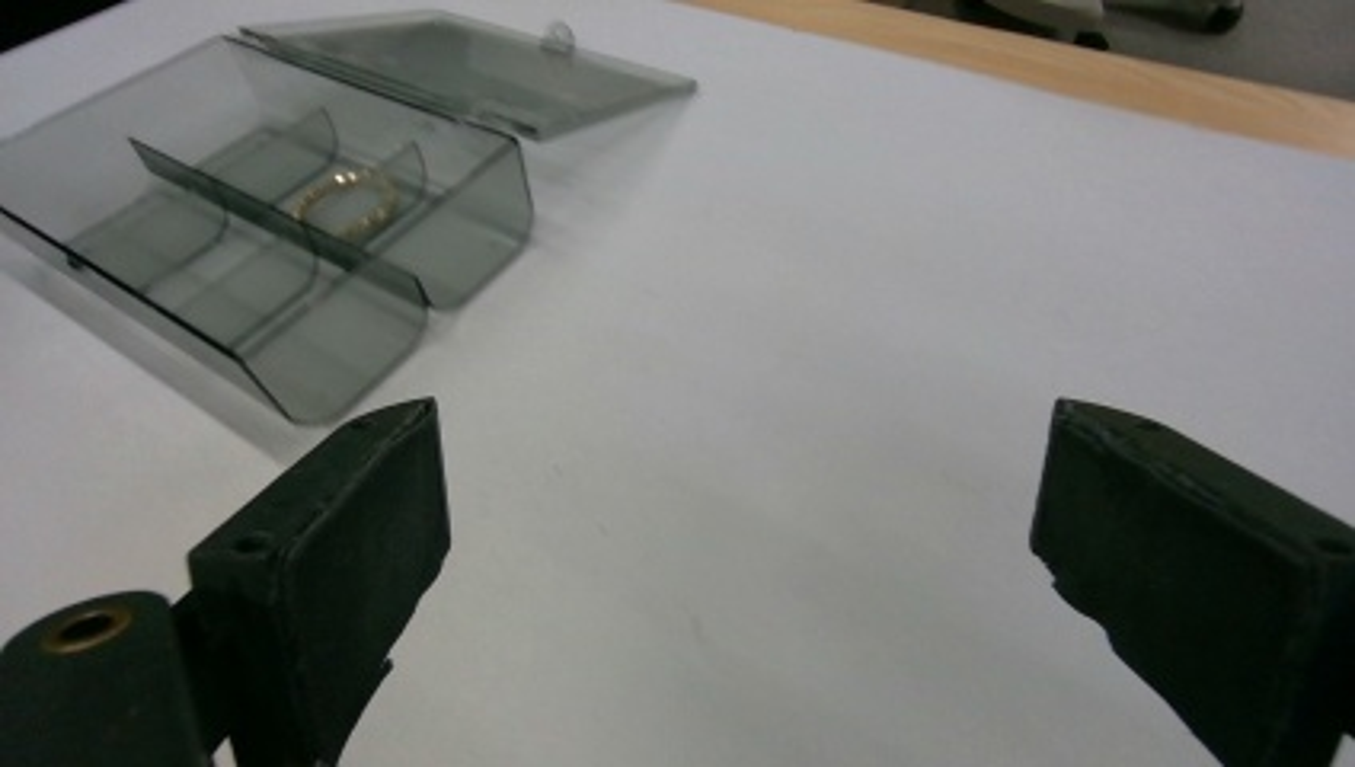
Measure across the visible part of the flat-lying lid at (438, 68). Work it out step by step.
Real size ≈ 18.2 cm
Opposite edges: (268, 47), (670, 98)
Size in the image = √((670 − 268)² + (98 − 47)²) = 405 px
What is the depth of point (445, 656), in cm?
18.2
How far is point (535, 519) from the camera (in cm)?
20.6
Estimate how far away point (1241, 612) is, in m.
0.064
